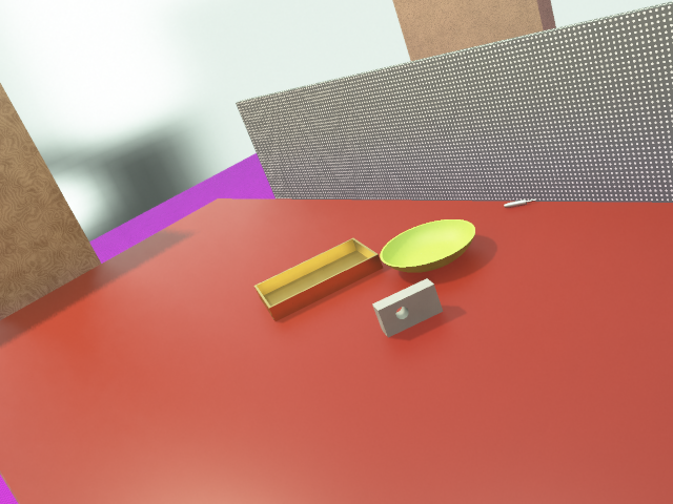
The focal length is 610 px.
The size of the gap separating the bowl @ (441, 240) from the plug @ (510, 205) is 95 millimeters.
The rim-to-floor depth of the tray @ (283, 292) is 21 millimeters.
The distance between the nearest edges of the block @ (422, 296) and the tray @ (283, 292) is 161 millimeters.
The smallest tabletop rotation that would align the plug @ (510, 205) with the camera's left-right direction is 19°.
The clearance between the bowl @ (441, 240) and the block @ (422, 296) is 62 millimeters.
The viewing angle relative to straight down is 69°.
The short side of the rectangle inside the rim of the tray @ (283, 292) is 98 millimeters.
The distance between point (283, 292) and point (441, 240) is 257 millimeters.
